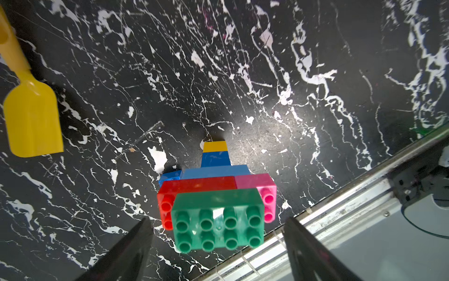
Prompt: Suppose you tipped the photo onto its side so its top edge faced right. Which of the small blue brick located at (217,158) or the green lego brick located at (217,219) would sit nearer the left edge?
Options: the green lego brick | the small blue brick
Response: the green lego brick

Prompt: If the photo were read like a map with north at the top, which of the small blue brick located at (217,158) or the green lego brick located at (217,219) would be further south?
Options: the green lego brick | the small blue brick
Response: the green lego brick

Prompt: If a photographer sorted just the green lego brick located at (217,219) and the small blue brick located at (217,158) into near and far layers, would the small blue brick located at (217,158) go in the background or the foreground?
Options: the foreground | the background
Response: the background

